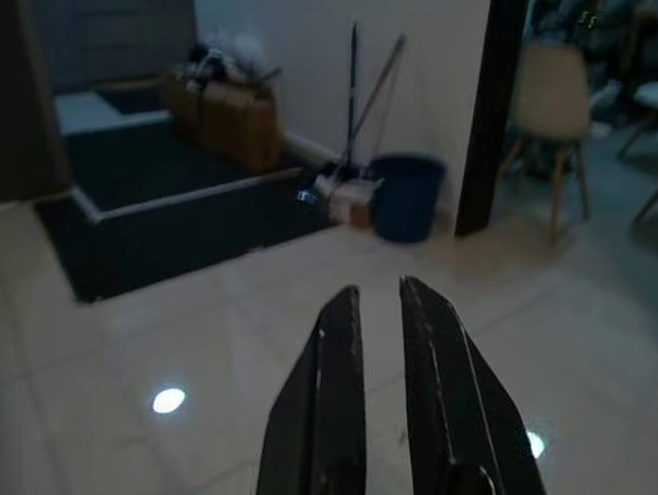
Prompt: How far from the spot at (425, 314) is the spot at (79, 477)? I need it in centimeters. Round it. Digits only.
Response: 114

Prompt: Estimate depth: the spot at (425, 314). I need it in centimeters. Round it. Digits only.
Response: 9

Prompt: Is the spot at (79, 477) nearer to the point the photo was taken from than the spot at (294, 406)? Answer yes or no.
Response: no

